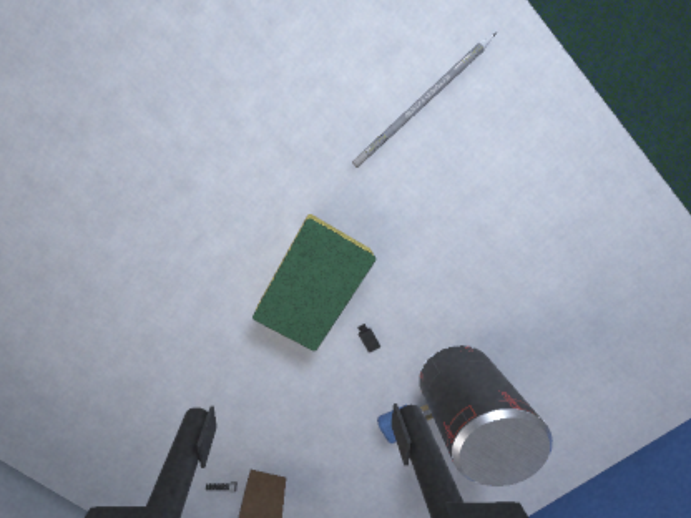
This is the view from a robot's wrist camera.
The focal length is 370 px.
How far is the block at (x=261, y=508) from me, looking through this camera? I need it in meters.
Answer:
0.349
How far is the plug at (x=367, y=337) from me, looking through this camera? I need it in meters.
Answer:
0.358
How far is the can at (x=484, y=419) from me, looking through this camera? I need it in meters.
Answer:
0.269
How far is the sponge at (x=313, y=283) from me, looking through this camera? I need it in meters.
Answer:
0.313
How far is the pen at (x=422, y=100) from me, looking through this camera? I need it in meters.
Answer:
0.314
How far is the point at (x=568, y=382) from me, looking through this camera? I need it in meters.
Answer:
0.393
